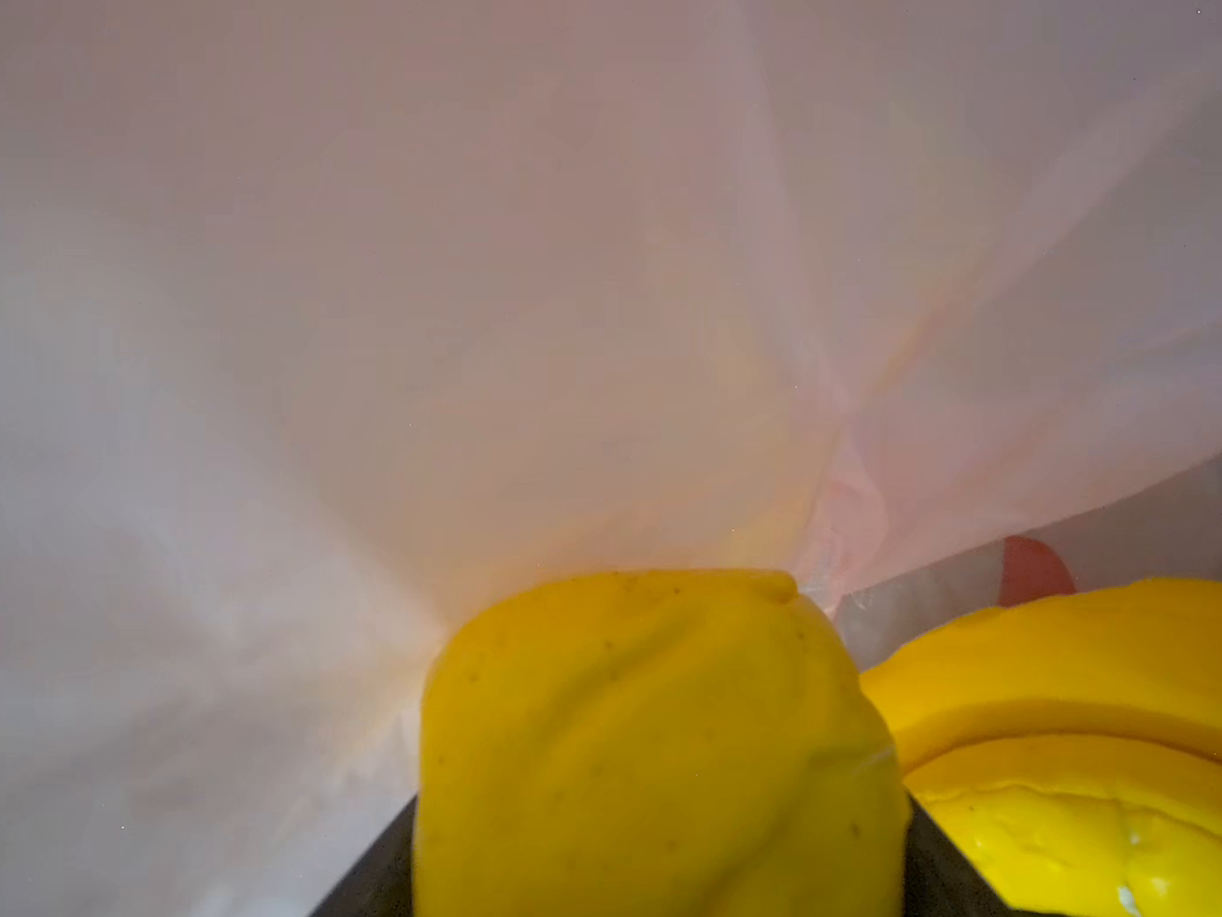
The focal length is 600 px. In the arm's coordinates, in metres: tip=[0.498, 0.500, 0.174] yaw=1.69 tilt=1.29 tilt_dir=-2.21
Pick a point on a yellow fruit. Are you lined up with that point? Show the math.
Yellow fruit: at (1130, 834)
Spot straight below the gripper: (1001, 775)
Gap right in the image ≈ 0.018 m
Gap up in the image ≈ -0.006 m
Image right, in the arm's axes = (cos(yaw), sin(yaw)) = (cos(1.69), sin(1.69)) = (-0.119, 0.993)
Image up, in the arm's axes = (-sin(yaw), cos(yaw)) = (-0.993, -0.119)
Move = gap right · image right + gap up · image up = 0.018 · (-0.119, 0.993) + (-0.006) · (-0.993, -0.119) = (0.004, 0.019) m
Goal = tip + move = (0.498, 0.500) + (0.004, 0.019) = (0.502, 0.519) m
Length of the move = √(0.004² + 0.019²) = 0.019 m
Lined up (within 0.02 m)? 0.019 < 0.02, so yes
